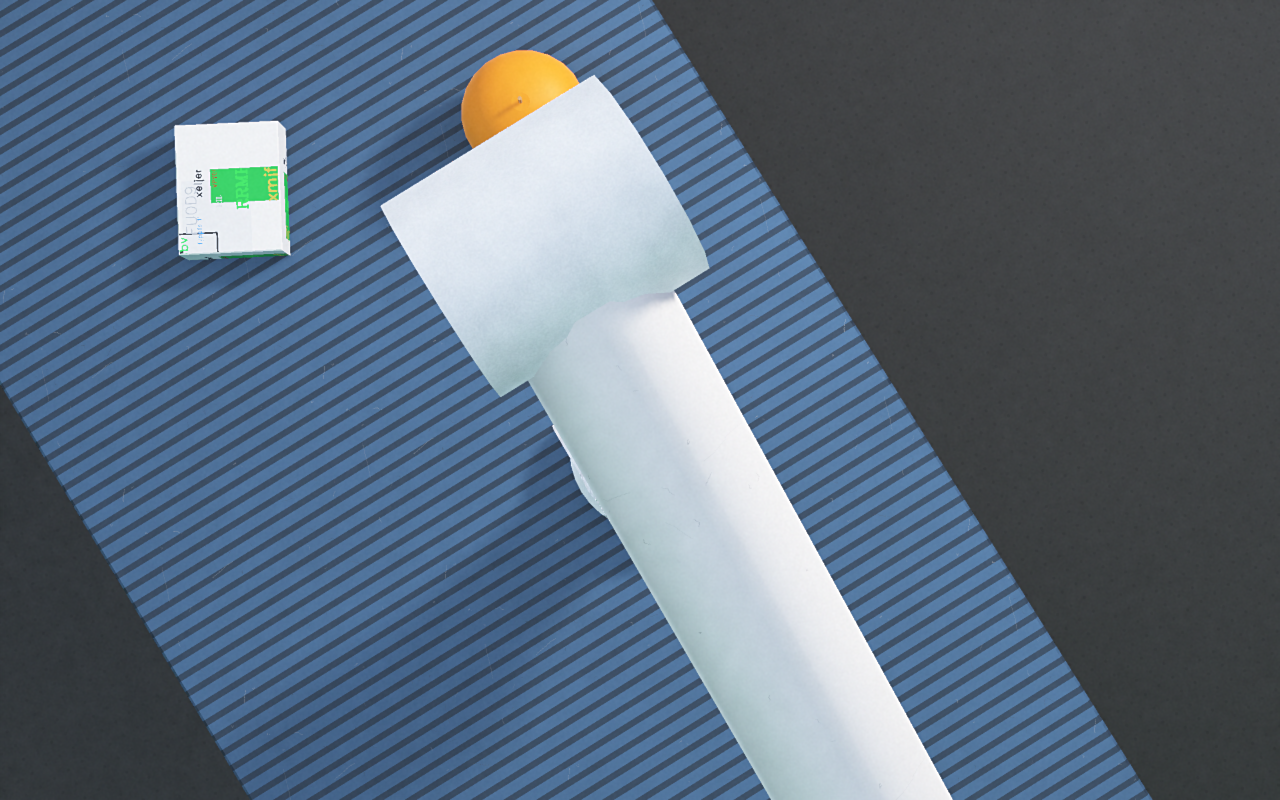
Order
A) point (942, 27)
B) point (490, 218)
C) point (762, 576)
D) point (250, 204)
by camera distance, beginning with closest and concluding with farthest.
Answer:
point (490, 218)
point (762, 576)
point (250, 204)
point (942, 27)

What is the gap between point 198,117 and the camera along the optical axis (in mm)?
1234

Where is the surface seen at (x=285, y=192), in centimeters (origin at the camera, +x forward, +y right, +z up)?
(122.2, -23.9, 14.0)

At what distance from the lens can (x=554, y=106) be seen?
2.059ft

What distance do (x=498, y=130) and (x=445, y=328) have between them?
14.6 cm

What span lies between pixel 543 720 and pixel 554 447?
0.18m

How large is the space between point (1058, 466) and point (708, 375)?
51.06 inches

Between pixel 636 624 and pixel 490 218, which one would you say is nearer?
pixel 490 218

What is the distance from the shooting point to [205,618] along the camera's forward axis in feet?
4.00

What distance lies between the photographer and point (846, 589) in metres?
1.22

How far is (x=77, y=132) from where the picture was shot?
1.23 m

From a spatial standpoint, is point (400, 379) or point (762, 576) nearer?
point (762, 576)

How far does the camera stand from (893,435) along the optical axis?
4.013 feet

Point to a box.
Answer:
(232,190)

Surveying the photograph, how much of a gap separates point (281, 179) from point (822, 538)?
0.43 metres

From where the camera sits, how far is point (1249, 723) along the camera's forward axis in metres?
1.86

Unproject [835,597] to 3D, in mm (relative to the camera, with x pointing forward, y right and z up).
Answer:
(679, 73, -74)

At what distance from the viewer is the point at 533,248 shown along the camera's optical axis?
606 mm
